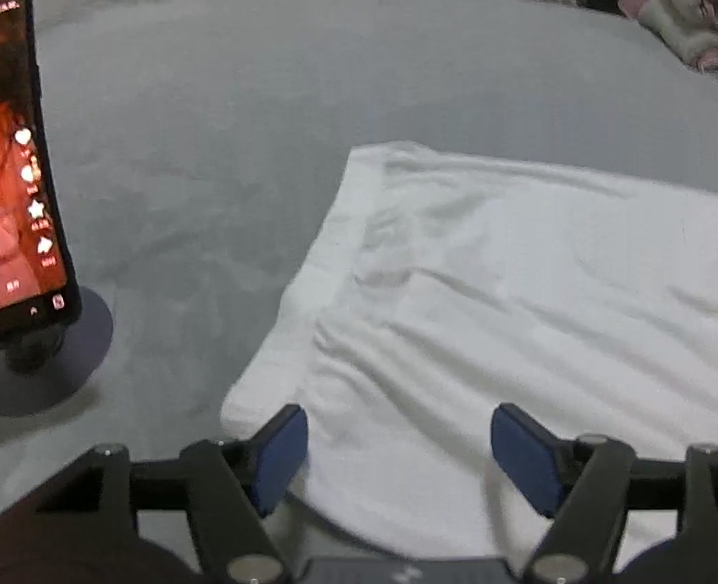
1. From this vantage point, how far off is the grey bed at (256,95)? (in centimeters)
48.5cm
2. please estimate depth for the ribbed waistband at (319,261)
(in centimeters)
28.2cm
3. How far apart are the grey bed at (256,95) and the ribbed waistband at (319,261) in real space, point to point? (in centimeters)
28.5cm
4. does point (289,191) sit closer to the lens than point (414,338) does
nope
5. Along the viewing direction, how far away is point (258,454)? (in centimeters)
10.4cm
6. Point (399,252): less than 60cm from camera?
yep
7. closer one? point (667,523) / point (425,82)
point (667,523)
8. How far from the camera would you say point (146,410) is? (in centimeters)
20.3cm
